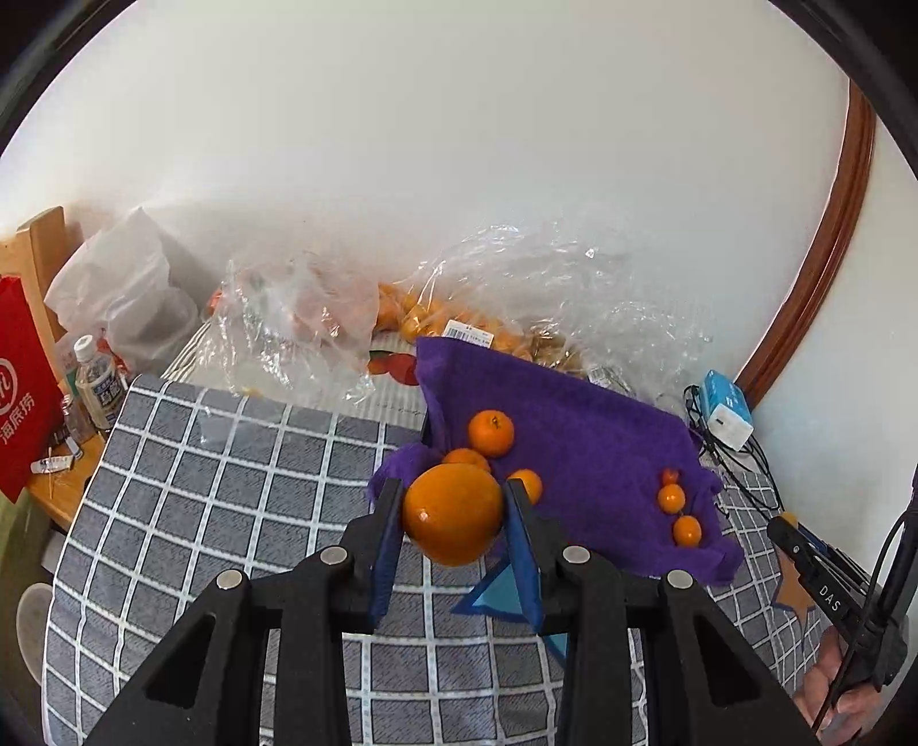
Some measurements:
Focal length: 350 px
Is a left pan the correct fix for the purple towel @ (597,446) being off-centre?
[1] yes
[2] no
2
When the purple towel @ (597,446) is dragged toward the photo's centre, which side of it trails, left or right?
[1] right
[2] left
1
